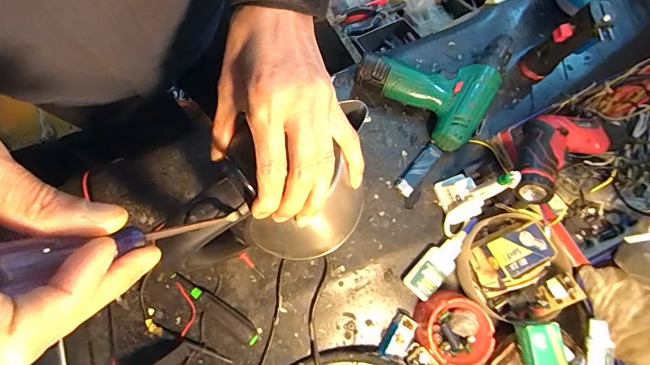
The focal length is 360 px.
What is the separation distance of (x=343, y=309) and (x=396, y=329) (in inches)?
2.75

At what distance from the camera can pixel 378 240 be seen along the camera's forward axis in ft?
1.58

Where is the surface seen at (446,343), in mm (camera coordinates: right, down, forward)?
(144, 191, 426)

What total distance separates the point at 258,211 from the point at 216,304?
0.24 metres

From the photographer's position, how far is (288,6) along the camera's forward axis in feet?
0.83

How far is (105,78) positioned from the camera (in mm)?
379

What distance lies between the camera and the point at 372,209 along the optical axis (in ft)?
1.60

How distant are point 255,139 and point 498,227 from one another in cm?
37.8

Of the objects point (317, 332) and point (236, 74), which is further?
point (317, 332)

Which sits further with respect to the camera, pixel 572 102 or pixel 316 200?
pixel 572 102

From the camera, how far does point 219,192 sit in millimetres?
279

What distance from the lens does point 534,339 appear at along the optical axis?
0.39 meters

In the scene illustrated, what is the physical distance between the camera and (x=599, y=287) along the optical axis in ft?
1.42

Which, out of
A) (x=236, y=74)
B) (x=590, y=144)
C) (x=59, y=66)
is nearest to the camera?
(x=236, y=74)

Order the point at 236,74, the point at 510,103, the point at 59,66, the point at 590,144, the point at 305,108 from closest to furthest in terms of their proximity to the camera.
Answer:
the point at 305,108 < the point at 236,74 < the point at 59,66 < the point at 590,144 < the point at 510,103

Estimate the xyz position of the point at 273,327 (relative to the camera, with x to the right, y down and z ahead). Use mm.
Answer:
(-65, 184, 454)

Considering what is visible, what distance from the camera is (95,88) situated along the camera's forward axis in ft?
1.25

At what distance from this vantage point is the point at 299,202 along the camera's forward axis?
25.7 cm

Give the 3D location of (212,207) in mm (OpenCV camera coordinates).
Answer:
(-87, 19, 276)

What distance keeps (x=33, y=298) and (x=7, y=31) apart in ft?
0.75

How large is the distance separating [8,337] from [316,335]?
39.2cm

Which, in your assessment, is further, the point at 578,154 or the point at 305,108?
the point at 578,154
